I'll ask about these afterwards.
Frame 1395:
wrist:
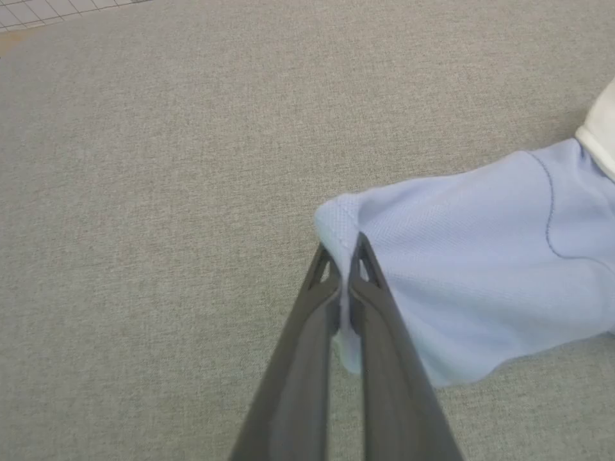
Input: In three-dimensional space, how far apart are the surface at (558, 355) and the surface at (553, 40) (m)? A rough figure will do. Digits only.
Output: 0.22
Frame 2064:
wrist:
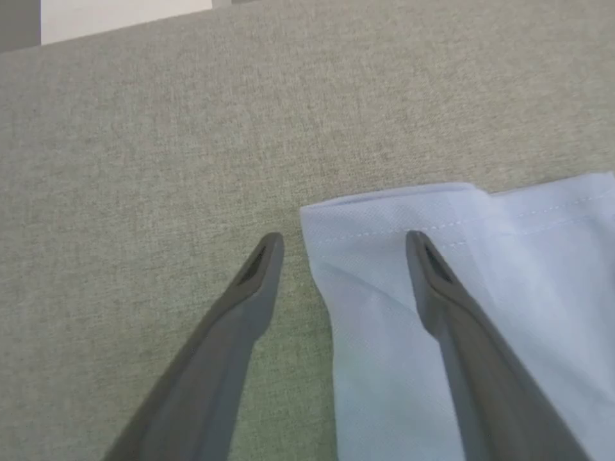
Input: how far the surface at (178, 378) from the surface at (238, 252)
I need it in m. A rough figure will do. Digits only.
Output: 0.06
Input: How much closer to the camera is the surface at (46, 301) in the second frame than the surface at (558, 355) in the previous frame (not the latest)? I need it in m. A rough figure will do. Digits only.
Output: 0.02
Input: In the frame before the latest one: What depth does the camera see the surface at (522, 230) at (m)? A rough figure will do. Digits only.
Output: 0.13
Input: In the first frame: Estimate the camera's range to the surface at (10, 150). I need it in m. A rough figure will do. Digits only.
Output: 0.24
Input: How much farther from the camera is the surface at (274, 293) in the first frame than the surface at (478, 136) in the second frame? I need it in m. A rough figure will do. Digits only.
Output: 0.05
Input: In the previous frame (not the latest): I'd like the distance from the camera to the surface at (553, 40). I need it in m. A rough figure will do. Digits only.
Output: 0.20
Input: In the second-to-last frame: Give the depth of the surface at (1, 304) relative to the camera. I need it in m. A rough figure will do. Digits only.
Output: 0.20
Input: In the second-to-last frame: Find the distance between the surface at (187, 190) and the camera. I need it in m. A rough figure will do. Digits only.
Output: 0.20
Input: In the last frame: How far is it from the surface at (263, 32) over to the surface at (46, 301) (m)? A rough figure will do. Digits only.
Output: 0.14
